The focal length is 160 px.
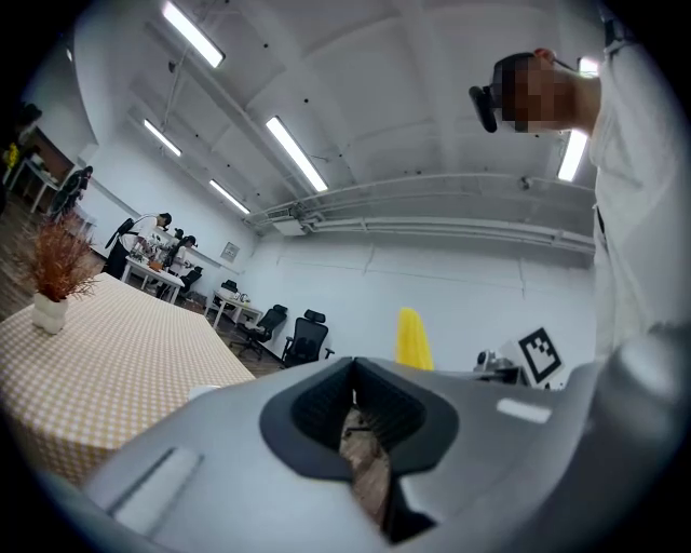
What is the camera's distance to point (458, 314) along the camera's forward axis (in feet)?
6.196

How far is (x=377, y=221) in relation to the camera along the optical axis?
241.5cm

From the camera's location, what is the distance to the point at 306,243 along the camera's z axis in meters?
3.854

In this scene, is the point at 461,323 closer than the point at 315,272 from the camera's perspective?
Yes

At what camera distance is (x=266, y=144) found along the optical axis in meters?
2.283

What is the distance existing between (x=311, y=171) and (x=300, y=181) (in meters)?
1.091

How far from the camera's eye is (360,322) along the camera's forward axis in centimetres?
242.2

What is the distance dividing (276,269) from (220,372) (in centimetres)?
371.8

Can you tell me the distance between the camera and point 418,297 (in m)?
2.224

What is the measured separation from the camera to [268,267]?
4.110m

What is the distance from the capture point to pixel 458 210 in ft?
8.366

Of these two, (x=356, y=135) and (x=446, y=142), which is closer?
(x=446, y=142)

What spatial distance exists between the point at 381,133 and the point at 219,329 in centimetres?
466.0

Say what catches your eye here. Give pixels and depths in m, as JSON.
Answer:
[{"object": "corn cob", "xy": [410, 339], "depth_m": 0.177}]

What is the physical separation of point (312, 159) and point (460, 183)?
102.82 inches

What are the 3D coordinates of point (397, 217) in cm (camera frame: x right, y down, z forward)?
(71.0, -82.8, 223.6)

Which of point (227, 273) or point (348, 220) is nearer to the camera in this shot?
point (348, 220)

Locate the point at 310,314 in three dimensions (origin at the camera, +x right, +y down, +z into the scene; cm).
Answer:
(-58.0, 60.8, 239.1)
